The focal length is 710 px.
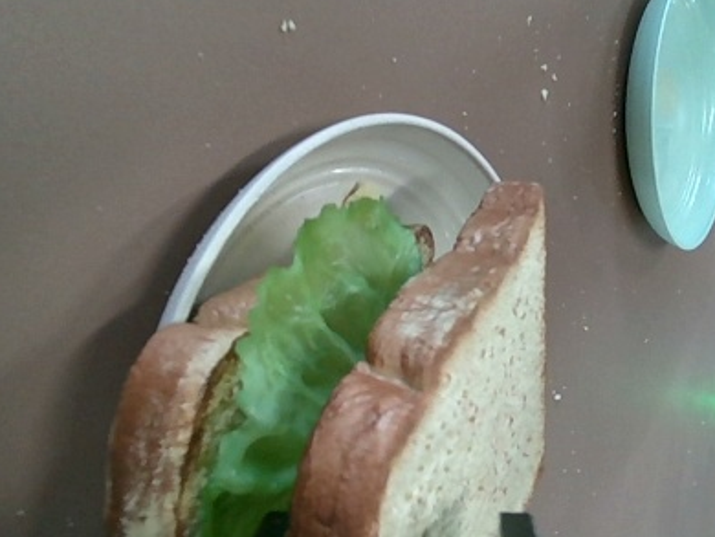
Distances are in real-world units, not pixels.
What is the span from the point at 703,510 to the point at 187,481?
27.99 inches

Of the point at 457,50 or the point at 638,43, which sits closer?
the point at 457,50

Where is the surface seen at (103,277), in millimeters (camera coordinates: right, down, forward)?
(-65, 2, 192)

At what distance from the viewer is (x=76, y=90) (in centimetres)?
18.3

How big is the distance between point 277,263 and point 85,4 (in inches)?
3.40

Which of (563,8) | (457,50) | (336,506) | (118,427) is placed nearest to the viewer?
(336,506)

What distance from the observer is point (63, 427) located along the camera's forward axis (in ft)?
0.61

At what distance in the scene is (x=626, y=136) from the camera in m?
0.45

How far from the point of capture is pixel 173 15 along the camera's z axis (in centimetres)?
20.1

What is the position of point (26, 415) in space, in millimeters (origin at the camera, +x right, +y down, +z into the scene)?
(-79, 36, 181)

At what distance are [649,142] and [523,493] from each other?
27.7cm

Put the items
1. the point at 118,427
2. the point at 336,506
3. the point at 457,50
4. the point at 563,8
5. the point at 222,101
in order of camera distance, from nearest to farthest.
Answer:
the point at 336,506 < the point at 118,427 < the point at 222,101 < the point at 457,50 < the point at 563,8

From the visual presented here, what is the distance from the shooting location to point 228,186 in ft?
0.72

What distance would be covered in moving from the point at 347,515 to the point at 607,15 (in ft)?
1.24

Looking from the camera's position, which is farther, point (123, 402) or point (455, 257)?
point (455, 257)

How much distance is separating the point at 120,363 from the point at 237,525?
0.208 ft

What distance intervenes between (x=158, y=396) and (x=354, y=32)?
0.15 m

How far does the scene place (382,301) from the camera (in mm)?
176

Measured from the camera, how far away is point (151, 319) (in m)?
0.20

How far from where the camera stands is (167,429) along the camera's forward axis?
0.519ft

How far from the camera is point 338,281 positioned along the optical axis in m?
0.17

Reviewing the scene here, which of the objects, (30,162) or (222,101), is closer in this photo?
(30,162)

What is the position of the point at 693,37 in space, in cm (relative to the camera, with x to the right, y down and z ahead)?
(24.7, -17.1, 49.9)
